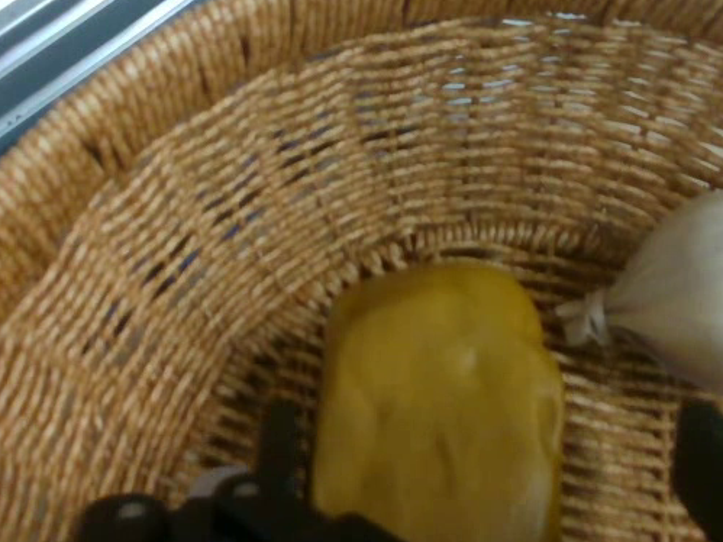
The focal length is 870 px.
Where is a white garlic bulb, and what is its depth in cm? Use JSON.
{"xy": [717, 292], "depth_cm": 19.4}
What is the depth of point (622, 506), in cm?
21.6
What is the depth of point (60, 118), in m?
0.18
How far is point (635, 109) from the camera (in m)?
0.23
